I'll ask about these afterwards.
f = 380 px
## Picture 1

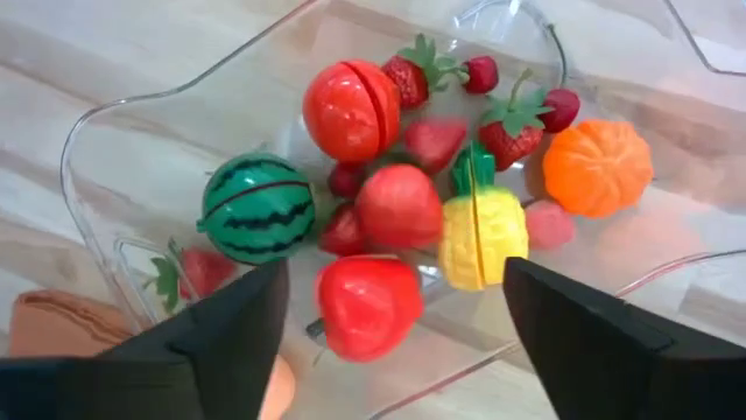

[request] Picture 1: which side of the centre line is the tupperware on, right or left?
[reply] left
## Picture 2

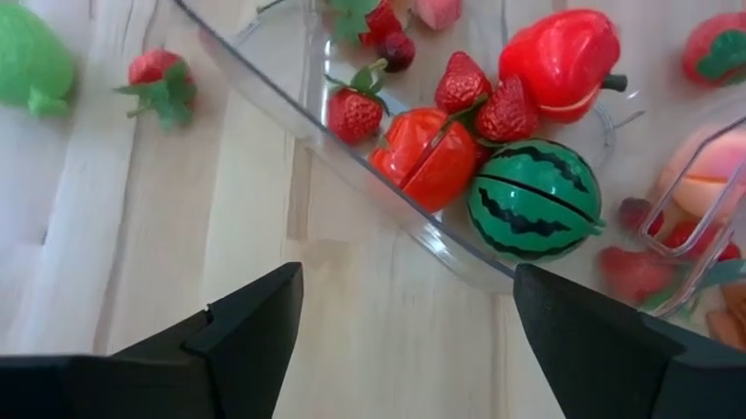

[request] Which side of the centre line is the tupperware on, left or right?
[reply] right
